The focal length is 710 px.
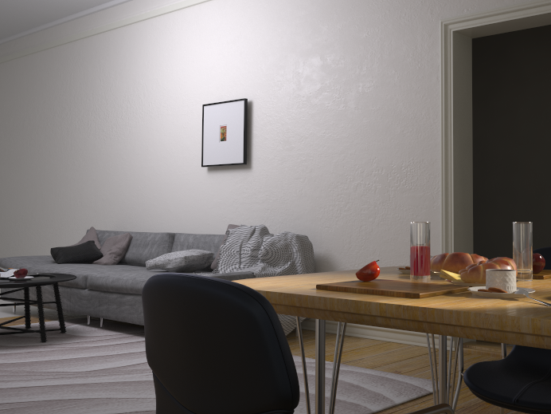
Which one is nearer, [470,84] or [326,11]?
[470,84]

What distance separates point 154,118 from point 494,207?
4.01 meters

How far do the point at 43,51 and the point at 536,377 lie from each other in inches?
314

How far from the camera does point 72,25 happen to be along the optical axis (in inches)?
329

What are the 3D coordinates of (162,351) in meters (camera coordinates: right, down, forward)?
(-0.19, 0.24, 1.23)

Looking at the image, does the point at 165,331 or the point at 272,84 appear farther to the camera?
the point at 272,84

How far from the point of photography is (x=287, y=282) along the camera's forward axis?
5.38 ft

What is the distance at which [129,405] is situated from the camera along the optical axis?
3.41 m

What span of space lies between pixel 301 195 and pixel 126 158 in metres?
2.54

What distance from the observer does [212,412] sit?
1125 millimetres

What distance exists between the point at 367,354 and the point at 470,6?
7.97ft

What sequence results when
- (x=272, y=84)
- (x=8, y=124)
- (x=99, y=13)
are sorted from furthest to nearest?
(x=8, y=124), (x=99, y=13), (x=272, y=84)

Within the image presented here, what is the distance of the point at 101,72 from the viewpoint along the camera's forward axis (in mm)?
7879

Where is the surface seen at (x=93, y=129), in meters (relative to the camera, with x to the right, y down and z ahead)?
(-2.01, -0.86, 7.96)

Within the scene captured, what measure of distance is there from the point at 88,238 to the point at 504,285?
6146 millimetres

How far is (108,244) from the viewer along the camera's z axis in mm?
6890

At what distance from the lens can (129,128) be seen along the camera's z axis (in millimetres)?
7475

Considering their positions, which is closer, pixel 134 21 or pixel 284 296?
pixel 284 296

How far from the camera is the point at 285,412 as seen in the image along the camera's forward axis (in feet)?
3.38

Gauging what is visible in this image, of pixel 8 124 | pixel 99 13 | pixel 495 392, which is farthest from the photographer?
pixel 8 124

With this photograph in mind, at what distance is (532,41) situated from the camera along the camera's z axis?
7.81m

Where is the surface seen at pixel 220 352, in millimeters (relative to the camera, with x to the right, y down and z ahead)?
(-82, 218, 1086)

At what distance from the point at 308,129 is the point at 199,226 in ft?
5.16
